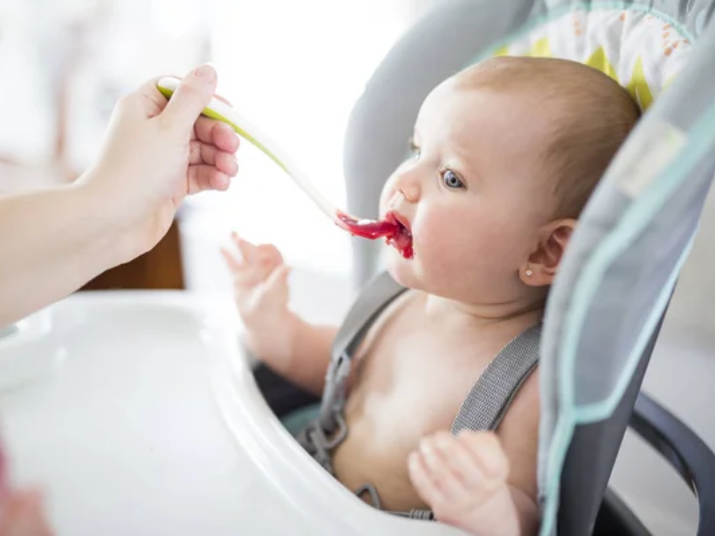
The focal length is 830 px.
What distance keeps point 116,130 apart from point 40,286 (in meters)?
0.11

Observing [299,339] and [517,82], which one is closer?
[517,82]

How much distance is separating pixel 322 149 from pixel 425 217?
1.51 ft

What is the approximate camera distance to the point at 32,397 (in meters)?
0.68

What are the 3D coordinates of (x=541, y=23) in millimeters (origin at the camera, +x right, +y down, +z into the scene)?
(150, -200, 676)

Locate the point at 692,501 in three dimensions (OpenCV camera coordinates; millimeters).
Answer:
(364, 254, 899)

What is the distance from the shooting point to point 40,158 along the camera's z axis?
1.44 meters

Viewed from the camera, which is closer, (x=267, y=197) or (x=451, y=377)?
(x=451, y=377)

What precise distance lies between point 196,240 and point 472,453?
1025mm

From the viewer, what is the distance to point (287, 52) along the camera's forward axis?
1.07m

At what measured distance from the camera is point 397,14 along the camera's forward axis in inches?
37.7

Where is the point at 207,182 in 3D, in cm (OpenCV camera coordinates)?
(-12, -7, 67)

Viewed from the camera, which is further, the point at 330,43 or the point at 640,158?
the point at 330,43

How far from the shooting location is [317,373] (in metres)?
0.76

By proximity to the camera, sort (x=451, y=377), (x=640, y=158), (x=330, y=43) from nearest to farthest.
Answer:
(x=640, y=158), (x=451, y=377), (x=330, y=43)

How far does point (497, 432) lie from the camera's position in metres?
0.57

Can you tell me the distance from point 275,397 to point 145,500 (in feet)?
0.70

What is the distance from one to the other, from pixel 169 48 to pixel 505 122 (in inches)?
30.9

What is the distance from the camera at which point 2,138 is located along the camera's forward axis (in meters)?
1.47

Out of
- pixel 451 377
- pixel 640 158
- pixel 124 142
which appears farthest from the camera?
pixel 451 377

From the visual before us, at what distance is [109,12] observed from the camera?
1291mm

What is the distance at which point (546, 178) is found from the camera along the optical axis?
1.86 ft

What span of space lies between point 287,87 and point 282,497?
64 centimetres
